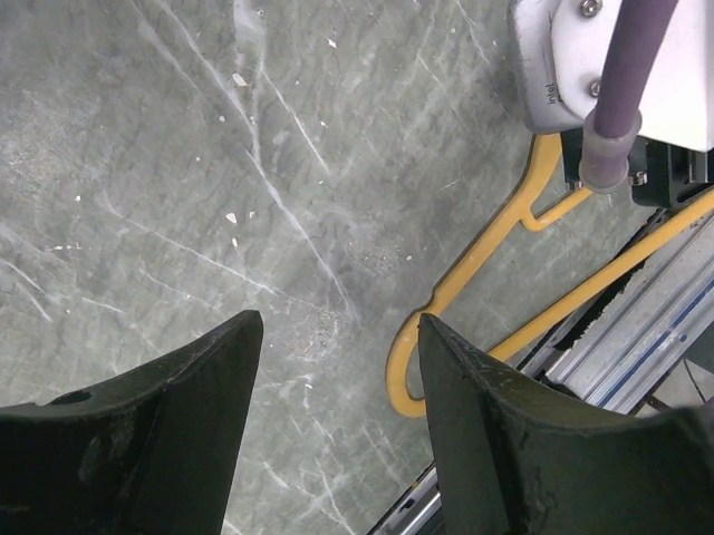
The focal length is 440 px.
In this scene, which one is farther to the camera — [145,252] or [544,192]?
[544,192]

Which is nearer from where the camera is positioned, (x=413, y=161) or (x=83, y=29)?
(x=83, y=29)

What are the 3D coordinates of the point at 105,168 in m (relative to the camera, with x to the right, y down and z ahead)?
(-0.120, -0.049, 0.207)

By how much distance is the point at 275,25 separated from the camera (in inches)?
8.12

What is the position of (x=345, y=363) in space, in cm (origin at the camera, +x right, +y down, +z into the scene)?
(-0.7, 5.8, 27.0)

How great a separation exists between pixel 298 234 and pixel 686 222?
0.263 meters

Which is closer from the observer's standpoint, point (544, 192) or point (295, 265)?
point (295, 265)

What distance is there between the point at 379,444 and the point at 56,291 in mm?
213

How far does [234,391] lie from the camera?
12.8 cm

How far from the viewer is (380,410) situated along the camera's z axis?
287mm

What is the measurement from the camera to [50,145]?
199 mm

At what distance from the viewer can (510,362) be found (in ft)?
0.983

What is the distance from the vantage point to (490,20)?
0.748 feet

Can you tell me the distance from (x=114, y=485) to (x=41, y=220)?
0.189 metres

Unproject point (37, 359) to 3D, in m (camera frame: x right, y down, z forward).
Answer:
(-0.167, 0.047, 0.226)

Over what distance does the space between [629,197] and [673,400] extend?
0.595ft

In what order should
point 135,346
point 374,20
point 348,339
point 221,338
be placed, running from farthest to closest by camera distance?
1. point 348,339
2. point 135,346
3. point 374,20
4. point 221,338

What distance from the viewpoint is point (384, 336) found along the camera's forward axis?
270 millimetres

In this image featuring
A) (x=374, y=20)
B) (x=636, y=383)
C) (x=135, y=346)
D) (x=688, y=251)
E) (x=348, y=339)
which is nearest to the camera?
(x=374, y=20)

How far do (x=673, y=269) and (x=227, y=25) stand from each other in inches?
12.87

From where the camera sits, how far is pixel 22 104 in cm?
19.2

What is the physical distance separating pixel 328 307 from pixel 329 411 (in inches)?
2.83

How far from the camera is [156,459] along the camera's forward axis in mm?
80
